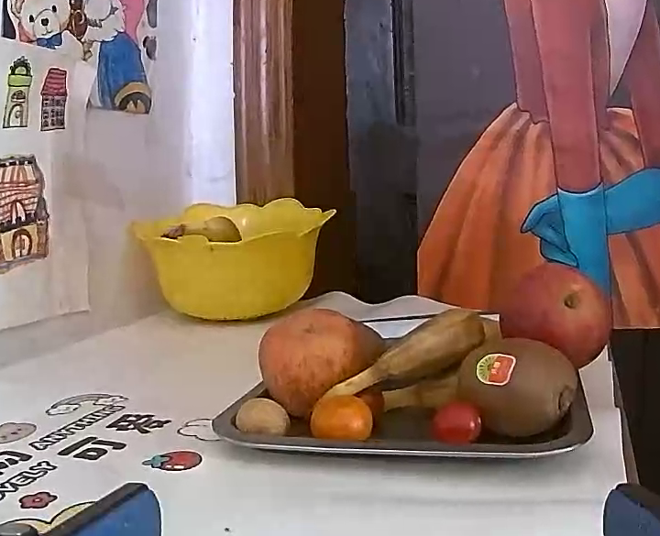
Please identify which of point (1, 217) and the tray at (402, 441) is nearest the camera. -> The tray at (402, 441).
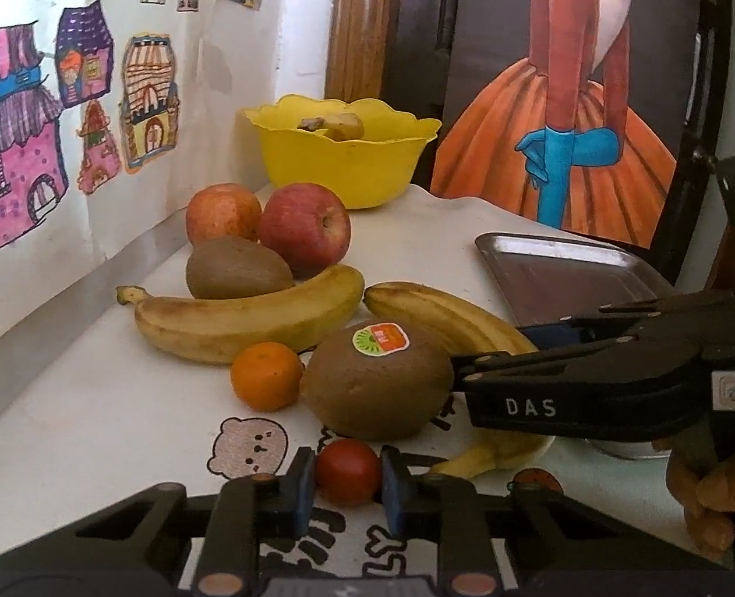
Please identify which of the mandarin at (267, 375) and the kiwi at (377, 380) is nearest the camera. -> The kiwi.
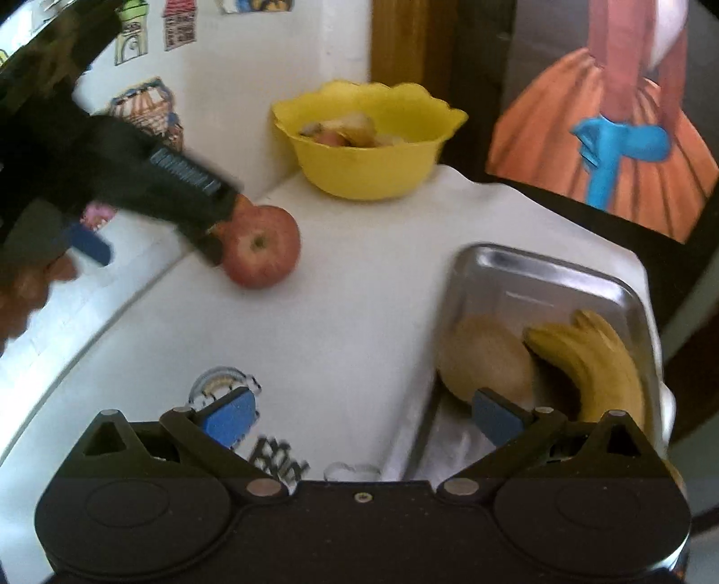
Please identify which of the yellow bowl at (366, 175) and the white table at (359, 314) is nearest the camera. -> The white table.
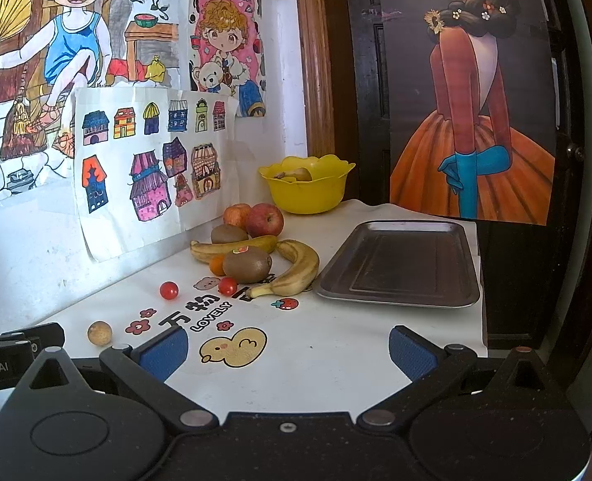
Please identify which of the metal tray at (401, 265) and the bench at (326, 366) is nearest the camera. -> The bench.
